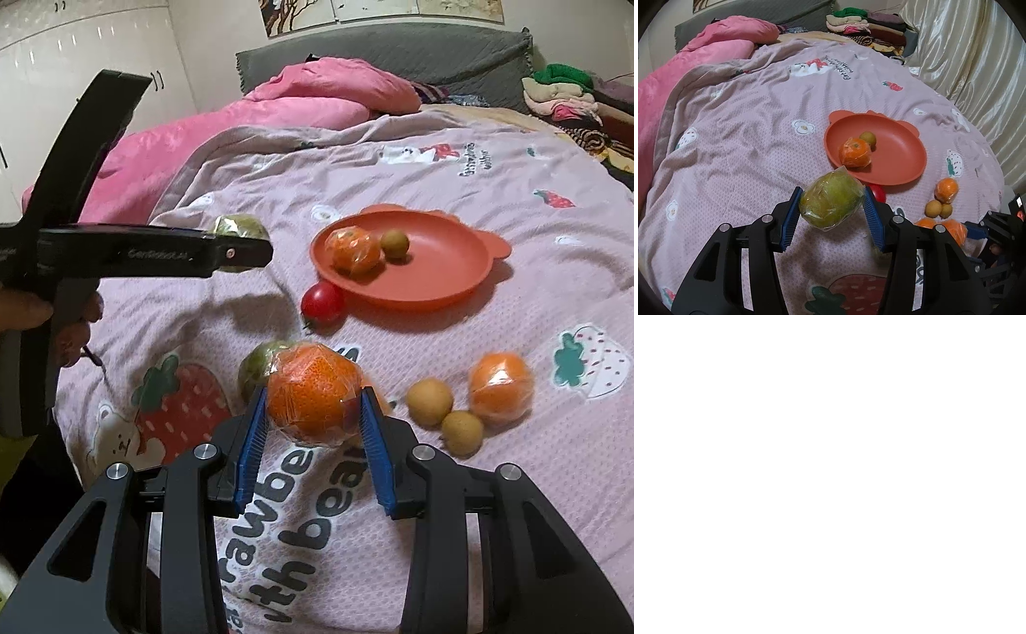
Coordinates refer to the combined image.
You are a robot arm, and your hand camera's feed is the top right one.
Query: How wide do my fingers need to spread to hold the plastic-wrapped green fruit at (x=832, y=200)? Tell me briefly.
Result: About 0.047 m across.
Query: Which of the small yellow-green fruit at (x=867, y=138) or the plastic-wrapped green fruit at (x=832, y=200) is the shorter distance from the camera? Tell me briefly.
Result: The plastic-wrapped green fruit is nearer the lens.
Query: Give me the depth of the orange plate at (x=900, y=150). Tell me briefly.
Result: Depth: 0.227 m.
